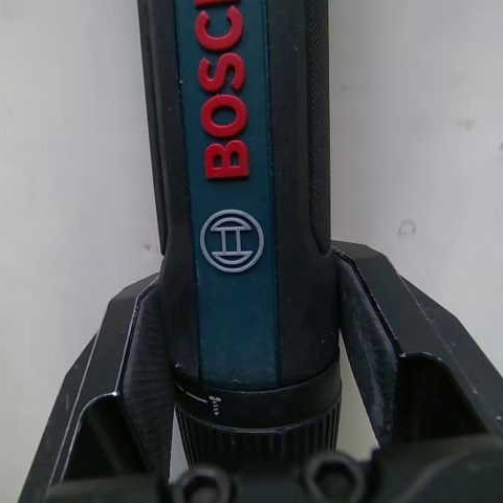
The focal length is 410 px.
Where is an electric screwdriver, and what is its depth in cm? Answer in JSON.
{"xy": [235, 70], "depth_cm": 6.7}
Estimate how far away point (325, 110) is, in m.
0.074
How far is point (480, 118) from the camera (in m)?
0.092
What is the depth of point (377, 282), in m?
0.075
